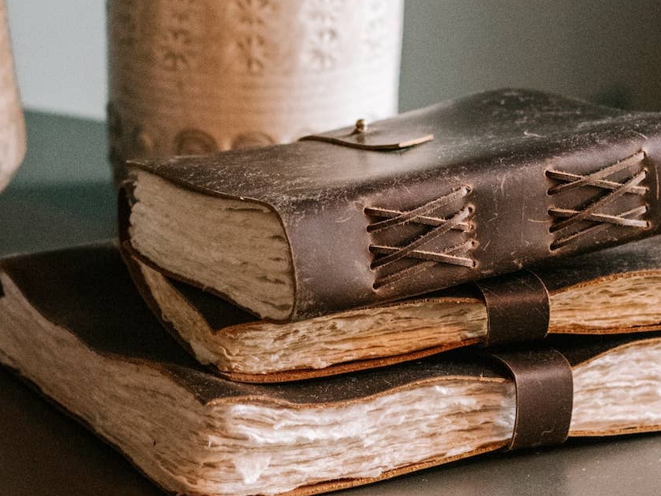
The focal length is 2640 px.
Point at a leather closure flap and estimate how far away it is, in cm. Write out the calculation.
Location: (377, 135)
Opposite edges: (301, 136), (433, 135)
Size in pixels = √((433 − 301)² + (136 − 135)²) = 132 px
True size ≈ 5.1 cm
Depth = focal length × true size ÷ size in pixels = 2640 × 5.1 ÷ 132 = 102.0 cm
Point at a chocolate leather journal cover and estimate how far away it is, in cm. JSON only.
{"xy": [365, 410], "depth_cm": 94.5}
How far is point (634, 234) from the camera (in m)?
0.99
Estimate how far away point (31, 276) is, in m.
1.04
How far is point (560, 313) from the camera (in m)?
0.98
